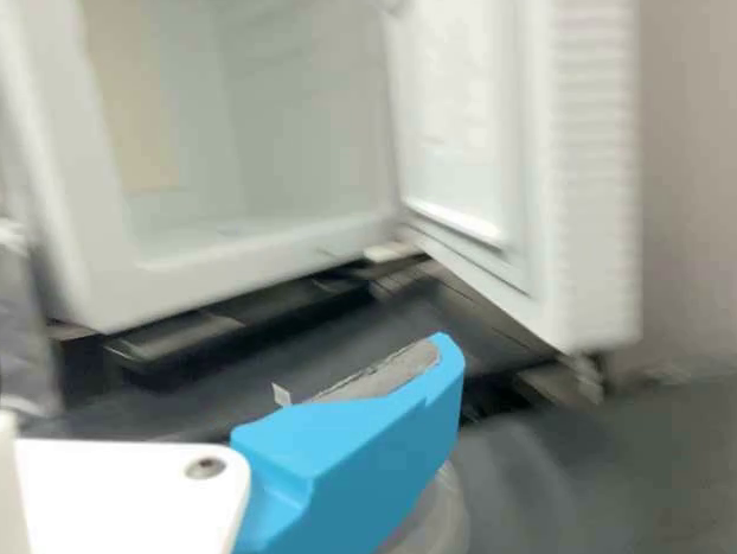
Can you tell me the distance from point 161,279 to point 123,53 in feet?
1.24

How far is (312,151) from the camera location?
58.6 centimetres

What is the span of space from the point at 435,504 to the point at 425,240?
31.9cm

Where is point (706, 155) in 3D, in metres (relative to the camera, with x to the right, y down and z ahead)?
(0.187, -0.067, 0.288)

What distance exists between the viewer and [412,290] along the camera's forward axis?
0.49 meters

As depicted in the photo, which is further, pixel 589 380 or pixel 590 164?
pixel 589 380

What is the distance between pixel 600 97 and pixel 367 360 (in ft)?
0.68

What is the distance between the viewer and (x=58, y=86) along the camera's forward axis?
0.31 m

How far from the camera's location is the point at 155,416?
304 mm

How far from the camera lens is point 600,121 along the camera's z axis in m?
0.21

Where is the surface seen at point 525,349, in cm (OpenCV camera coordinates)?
(9.8, 4.5, 32.4)

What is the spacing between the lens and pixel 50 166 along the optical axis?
31.4cm

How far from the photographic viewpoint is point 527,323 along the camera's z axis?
0.850 ft

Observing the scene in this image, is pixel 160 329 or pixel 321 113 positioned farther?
pixel 321 113

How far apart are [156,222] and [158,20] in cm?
23.6

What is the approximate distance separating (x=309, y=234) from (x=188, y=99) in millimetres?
311

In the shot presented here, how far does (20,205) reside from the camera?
35.7cm

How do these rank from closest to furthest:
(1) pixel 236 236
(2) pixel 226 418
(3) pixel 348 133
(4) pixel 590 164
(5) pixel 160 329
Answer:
1. (4) pixel 590 164
2. (2) pixel 226 418
3. (5) pixel 160 329
4. (1) pixel 236 236
5. (3) pixel 348 133

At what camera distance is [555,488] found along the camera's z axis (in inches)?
7.50

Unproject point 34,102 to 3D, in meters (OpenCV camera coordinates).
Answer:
(-0.193, -0.101, 0.305)

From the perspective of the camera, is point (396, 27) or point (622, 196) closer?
point (622, 196)

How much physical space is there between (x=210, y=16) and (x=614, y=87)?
22.49 inches

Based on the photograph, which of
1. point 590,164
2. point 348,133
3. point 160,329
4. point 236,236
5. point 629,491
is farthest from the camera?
point 348,133
